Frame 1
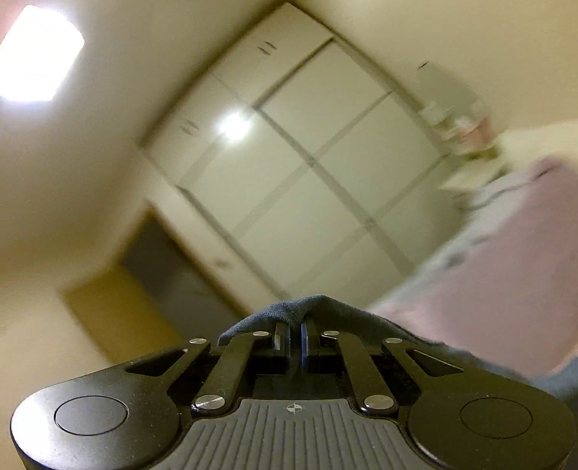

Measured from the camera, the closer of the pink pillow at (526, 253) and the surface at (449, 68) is the pink pillow at (526, 253).
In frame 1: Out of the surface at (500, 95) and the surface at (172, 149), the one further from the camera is the surface at (172, 149).
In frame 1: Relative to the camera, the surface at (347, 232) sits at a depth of two hundred eleven centimetres.
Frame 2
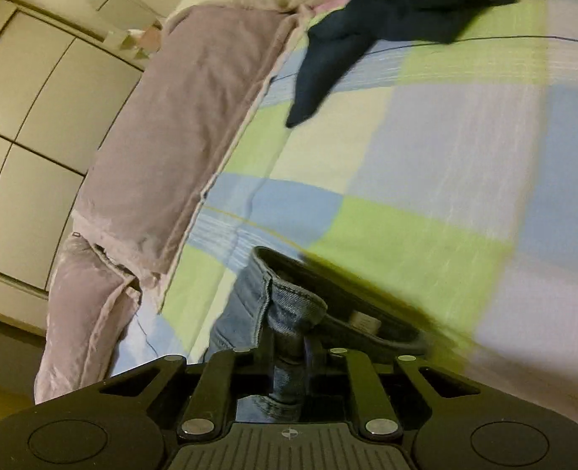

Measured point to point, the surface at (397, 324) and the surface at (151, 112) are sixty-four centimetres apart.
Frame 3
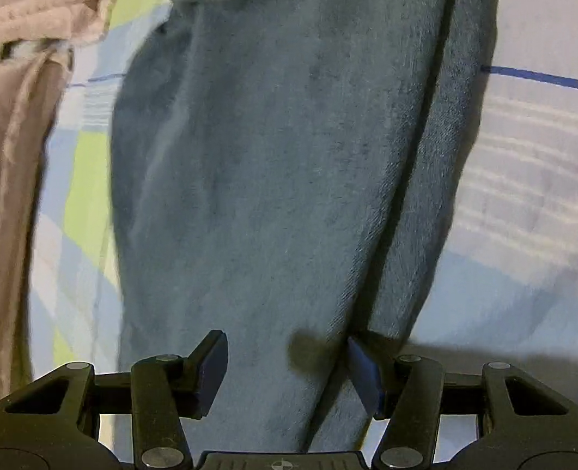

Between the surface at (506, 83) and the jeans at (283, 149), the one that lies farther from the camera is the jeans at (283, 149).
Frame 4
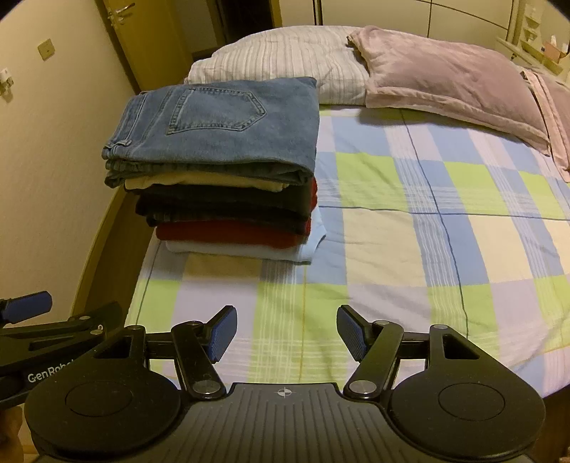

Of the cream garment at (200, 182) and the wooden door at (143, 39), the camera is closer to the cream garment.
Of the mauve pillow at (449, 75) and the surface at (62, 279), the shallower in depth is the mauve pillow at (449, 75).
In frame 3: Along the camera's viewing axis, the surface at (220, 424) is nineteen centimetres out.
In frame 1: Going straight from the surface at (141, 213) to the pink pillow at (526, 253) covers two hundred eighty-seven centimetres.
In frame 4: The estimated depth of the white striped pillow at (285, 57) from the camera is sixty-four centimetres.
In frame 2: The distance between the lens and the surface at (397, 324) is eighteen centimetres.
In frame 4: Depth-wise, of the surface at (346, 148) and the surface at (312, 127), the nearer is the surface at (312, 127).
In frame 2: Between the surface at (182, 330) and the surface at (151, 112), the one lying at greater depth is the surface at (151, 112).
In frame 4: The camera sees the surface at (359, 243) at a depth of forty-five centimetres.
